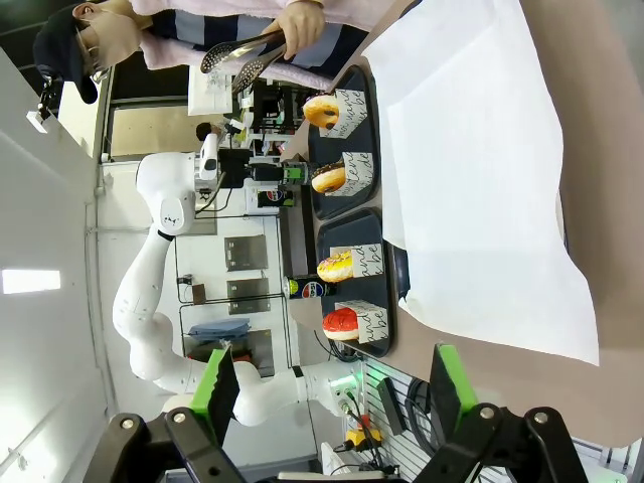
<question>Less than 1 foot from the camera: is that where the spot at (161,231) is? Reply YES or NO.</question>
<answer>NO.</answer>
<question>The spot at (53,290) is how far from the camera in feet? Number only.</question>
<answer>8.5</answer>
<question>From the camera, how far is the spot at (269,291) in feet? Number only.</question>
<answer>13.3</answer>
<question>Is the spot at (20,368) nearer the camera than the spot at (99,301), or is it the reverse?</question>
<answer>spot at (20,368)</answer>
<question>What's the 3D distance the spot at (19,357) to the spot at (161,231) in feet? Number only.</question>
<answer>8.0</answer>
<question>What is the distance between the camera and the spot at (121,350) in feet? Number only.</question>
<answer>11.5</answer>
